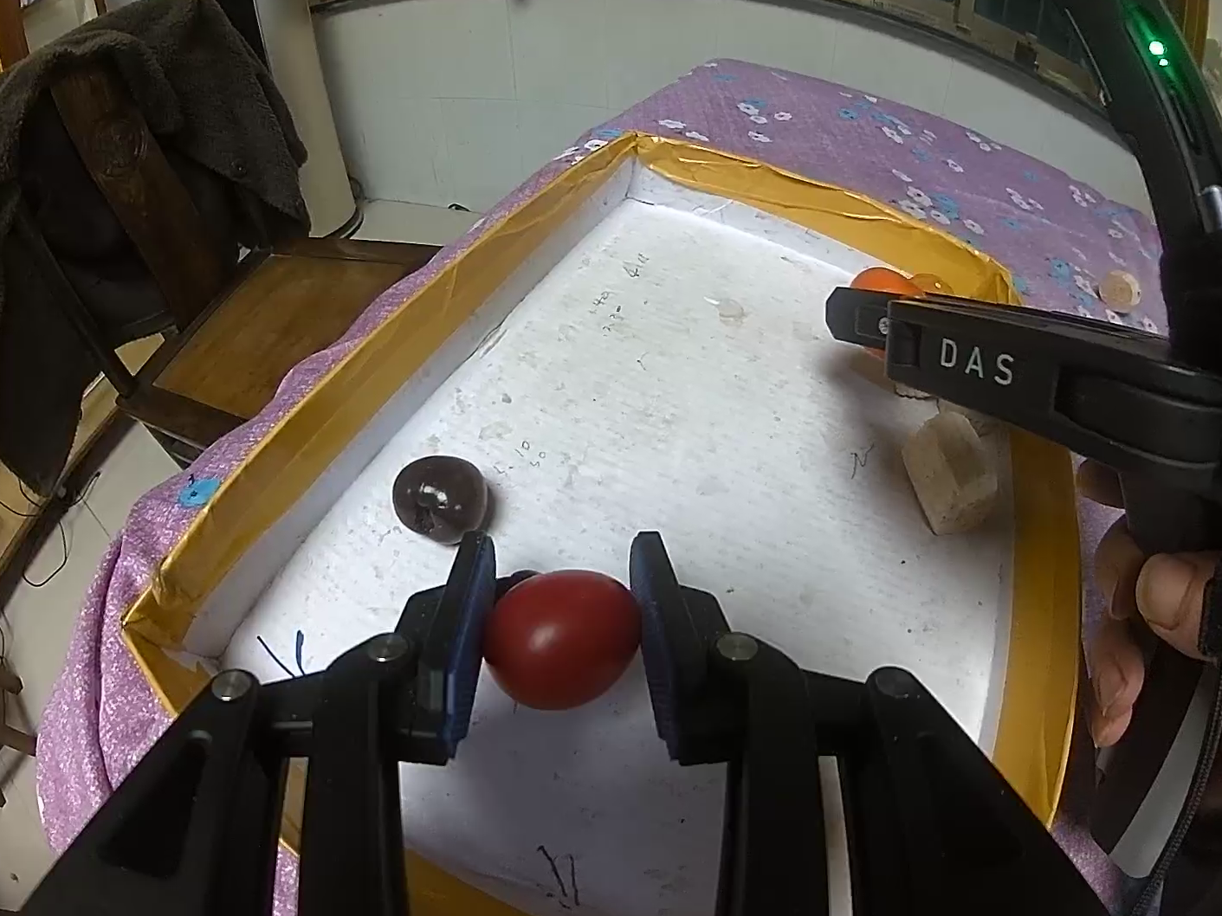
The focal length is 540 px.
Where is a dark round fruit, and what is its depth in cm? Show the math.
Location: (439, 493)
Endpoints: (392, 499), (488, 499)
Size in pixels = 488 - 392 = 96 px
True size ≈ 2.7 cm
Distance = focal length × true size / size in pixels = 540 × 2.7 / 96 = 15.2 cm
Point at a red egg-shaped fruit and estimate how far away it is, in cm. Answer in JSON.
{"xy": [565, 633], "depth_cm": 8.9}
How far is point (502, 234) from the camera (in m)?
0.191
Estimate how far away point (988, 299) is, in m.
0.201
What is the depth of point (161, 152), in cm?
54.0
